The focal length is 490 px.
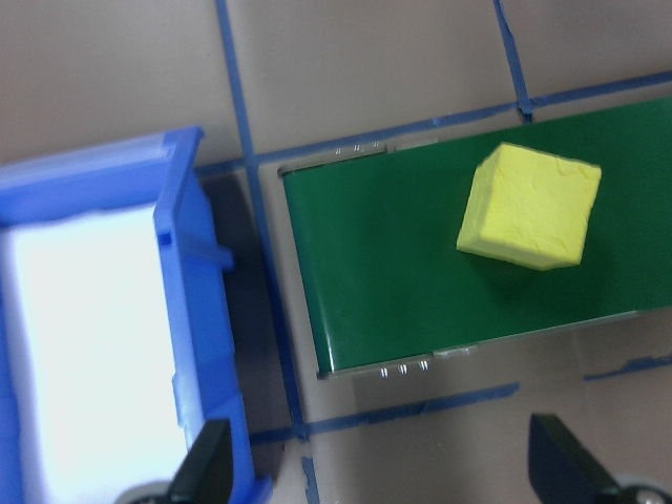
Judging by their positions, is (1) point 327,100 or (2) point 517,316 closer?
(2) point 517,316

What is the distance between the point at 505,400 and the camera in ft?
1.30

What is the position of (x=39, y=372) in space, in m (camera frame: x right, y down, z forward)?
(-0.239, 0.095, 0.385)

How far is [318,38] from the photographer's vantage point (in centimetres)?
43.4

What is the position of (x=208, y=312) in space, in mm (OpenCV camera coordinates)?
(-94, 43, 345)

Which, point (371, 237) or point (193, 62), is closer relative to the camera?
point (371, 237)

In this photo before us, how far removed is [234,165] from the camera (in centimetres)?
42.7

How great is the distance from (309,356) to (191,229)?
0.480 ft

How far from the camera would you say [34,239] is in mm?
395

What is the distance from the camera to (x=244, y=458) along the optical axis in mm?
368

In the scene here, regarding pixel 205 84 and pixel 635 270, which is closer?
pixel 635 270

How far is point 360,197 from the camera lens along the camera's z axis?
0.35 m

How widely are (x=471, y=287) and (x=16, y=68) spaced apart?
0.45 m

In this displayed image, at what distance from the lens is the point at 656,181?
0.34 metres

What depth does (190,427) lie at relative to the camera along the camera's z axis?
271mm

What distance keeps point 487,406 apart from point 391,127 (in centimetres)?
24.8

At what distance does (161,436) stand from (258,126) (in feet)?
0.88

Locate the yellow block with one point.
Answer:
(529,205)
